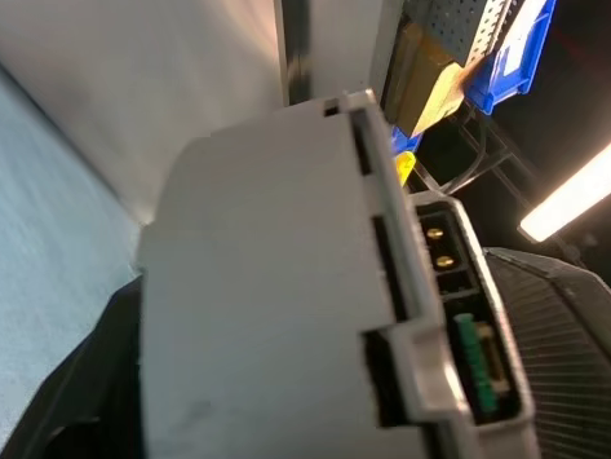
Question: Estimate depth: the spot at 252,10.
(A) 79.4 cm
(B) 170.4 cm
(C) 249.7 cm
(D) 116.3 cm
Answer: (A)

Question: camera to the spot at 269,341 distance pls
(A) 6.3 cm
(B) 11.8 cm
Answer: (A)

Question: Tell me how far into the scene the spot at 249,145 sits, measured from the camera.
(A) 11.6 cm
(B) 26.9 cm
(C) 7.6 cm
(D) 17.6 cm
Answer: (C)

